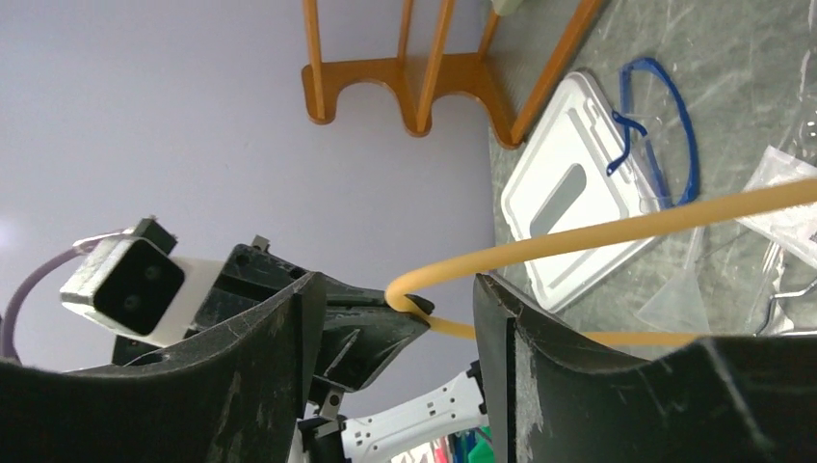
The lateral move that lines the hand up with the tan rubber hose is 8 millimeters to the right.
The forward distance from the fingertips along the tool axis to the tan rubber hose is 13 millimeters.
